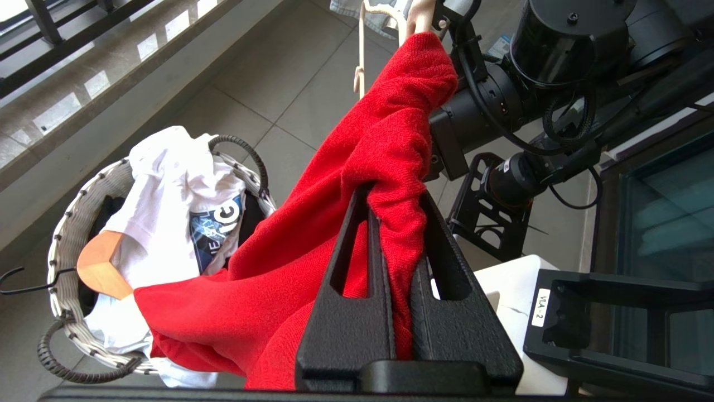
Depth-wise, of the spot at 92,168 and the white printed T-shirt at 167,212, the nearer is the white printed T-shirt at 167,212.
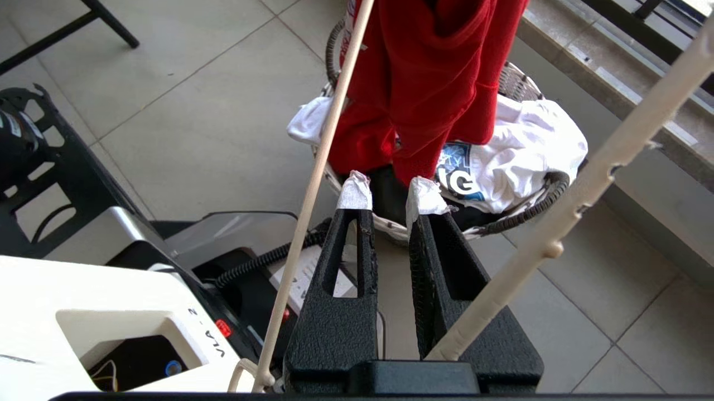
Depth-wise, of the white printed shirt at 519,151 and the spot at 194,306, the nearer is the spot at 194,306.
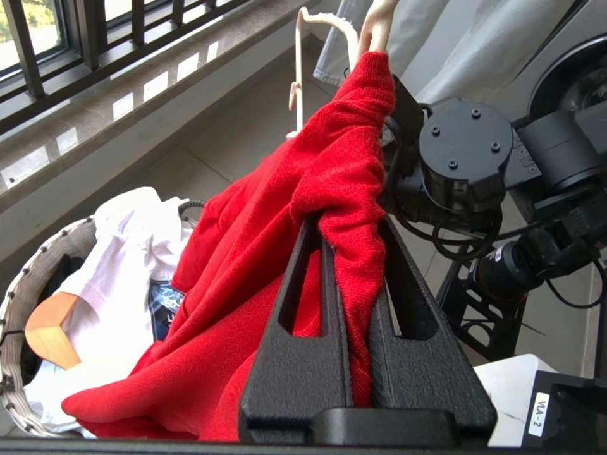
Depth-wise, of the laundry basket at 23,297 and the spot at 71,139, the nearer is the laundry basket at 23,297.
